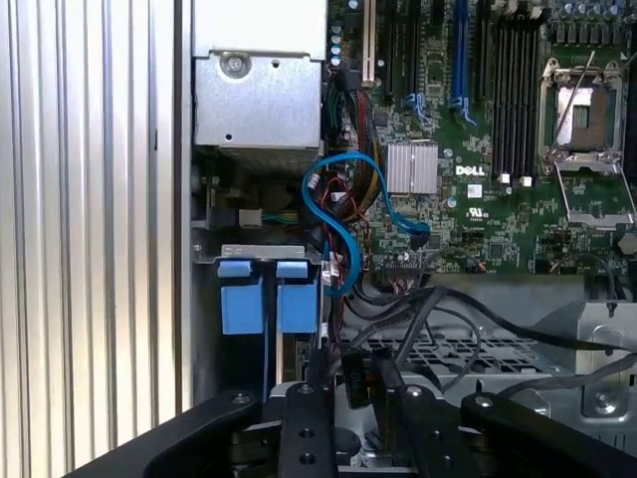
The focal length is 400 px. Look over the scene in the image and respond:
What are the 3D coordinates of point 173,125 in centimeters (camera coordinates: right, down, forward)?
(-12.8, -10.5, 34.9)

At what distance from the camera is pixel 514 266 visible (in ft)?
1.187

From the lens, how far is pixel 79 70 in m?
0.339

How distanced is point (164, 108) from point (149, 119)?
0.65 inches

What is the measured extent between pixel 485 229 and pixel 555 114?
0.397 ft

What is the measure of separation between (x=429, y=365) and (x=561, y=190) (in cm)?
20.6

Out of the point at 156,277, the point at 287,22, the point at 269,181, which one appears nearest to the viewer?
the point at 287,22

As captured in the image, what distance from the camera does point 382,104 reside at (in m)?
0.341

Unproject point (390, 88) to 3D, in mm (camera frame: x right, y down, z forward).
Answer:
(62, -133, 335)

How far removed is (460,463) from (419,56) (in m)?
0.338

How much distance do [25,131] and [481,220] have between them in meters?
0.408

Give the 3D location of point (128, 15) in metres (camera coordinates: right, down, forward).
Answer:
(-0.165, -0.200, 0.341)

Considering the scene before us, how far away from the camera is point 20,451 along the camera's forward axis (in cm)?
35.1

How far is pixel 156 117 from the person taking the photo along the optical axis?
0.349 m

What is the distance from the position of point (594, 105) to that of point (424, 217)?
0.186 metres

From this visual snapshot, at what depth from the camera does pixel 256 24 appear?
0.627ft

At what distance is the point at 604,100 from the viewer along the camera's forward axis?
0.352m

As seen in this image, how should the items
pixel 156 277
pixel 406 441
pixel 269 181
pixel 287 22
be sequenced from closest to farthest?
pixel 406 441
pixel 287 22
pixel 269 181
pixel 156 277

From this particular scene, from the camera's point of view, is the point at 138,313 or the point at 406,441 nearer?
the point at 406,441

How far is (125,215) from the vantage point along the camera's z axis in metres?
0.348

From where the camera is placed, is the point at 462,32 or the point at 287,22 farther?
the point at 462,32

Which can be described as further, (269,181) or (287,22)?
(269,181)

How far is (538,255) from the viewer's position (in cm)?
36.2
